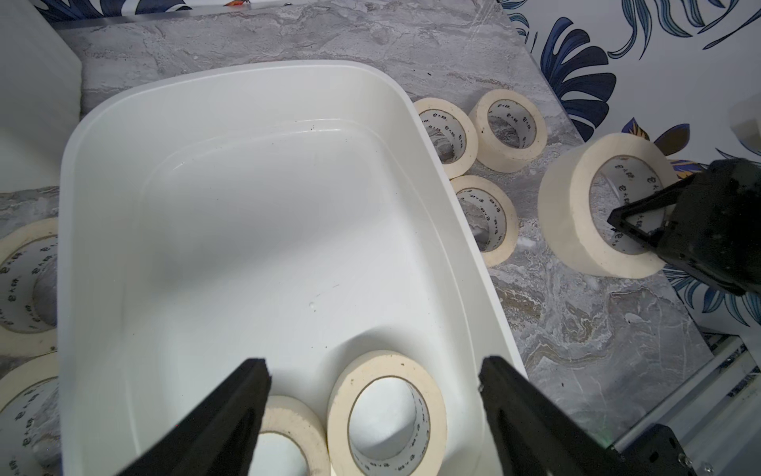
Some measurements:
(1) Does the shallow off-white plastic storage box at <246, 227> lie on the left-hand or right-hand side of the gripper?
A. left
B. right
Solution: A
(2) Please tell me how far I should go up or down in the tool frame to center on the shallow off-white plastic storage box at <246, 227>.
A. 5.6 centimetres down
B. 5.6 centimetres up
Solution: A
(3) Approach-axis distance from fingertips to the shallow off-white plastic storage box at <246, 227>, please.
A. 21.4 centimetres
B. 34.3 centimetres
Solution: A
